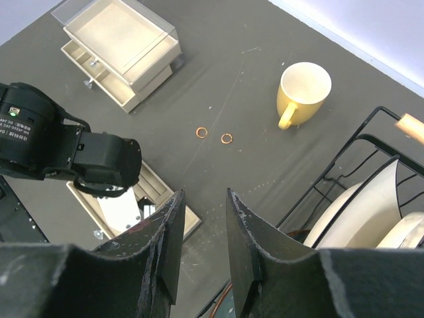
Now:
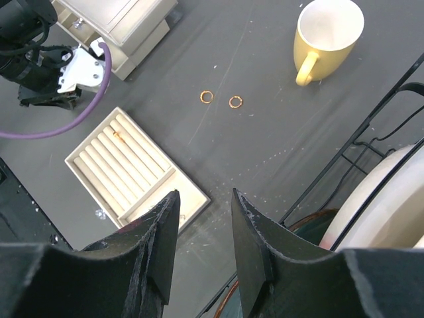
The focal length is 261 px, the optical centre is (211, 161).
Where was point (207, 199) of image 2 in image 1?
[198, 220]
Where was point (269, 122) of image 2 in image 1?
[255, 158]
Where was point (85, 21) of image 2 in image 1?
[100, 61]
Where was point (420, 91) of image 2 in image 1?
[371, 140]
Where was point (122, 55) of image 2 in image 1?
[131, 92]
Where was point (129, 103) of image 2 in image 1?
[132, 134]
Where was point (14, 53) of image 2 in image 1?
moved
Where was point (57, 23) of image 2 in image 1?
[72, 59]
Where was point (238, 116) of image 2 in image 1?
[228, 151]
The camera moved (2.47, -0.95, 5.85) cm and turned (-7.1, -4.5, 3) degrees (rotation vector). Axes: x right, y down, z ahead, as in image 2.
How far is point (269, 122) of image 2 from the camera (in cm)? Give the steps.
Same point in image 1: (255, 158)
Lens distortion: small
With the camera's turn undone = (255, 158) rotated by (7.1, 4.5, -3) degrees = (276, 122)
Shift in x = 276 - 269 = 7 px, too small to triangulate
Depth by eye ≈ 42.6 cm
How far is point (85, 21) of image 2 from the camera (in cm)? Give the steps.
Same point in image 1: (100, 61)
Lens distortion: small
With the camera's turn undone = (100, 61) rotated by (7.1, 4.5, -3) degrees = (112, 31)
Shift in x = 112 - 85 = 27 px
Pixels from centre = 112 - 211 = -99 px
Depth = (focal length * move right - pixels from centre * move ahead) / shift = (261 * 2.47 - (-99) * 5.85) / 27 = (644.67 - (-579.15)) / 27 = 1223.82 / 27 = 45.3 cm
